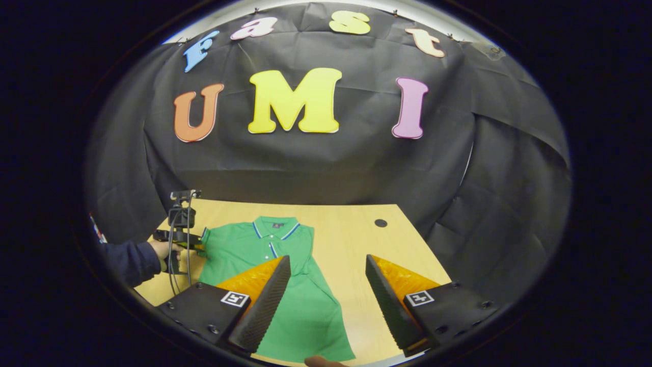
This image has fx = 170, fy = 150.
Let me know the depth of the spot at pixel (377, 204). (Unit: centimetres) Leave out the unit.
=> 78.4
How far are the spot at pixel (461, 153) and the spot at pixel (288, 254) from each other, in centimetres? Leave out the unit.
=> 97.9
Can you estimate how far the spot at pixel (237, 261) is from the spot at pixel (207, 244), in centimetres? Leave out the unit.
=> 15.2
Are the camera and the spot at pixel (461, 153) separated by more than 100 centimetres?
=> No
